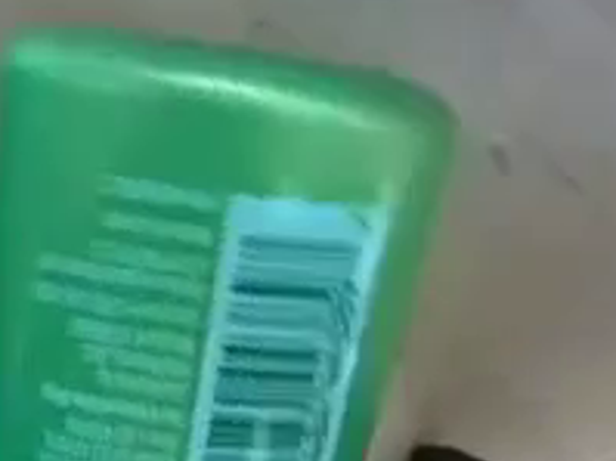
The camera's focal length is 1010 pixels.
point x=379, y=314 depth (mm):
81
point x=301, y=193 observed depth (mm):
74
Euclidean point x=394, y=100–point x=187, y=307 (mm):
21
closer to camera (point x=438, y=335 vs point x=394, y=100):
point x=394, y=100
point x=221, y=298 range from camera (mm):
74
